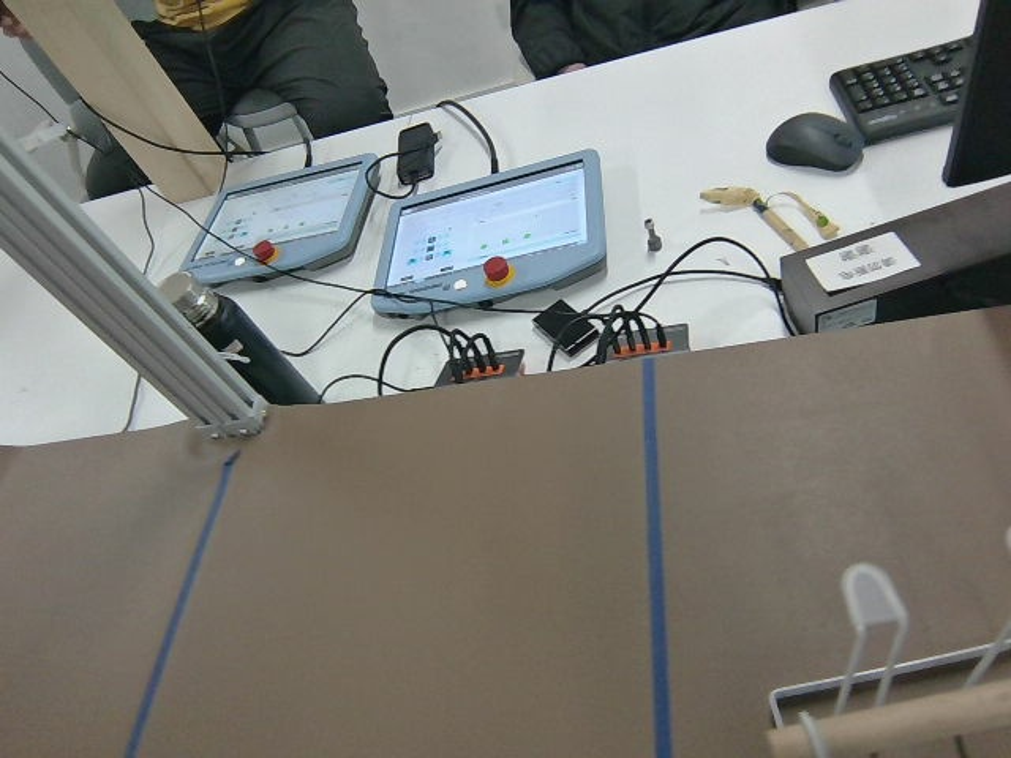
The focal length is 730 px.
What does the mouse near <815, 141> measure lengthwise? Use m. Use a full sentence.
Measured along its longest side, the mouse near <815, 141> is about 0.099 m.
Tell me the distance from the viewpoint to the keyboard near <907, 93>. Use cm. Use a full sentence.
From where the picture was taken, the keyboard near <907, 93> is about 83.6 cm away.
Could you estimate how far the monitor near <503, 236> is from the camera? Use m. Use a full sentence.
In this image, the depth of the monitor near <503, 236> is roughly 0.896 m.
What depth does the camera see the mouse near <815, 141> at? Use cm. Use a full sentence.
The distance between the lens and the mouse near <815, 141> is 82.2 cm.
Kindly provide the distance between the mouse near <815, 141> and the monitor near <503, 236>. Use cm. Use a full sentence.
The direct distance between the mouse near <815, 141> and the monitor near <503, 236> works out to 37.2 cm.
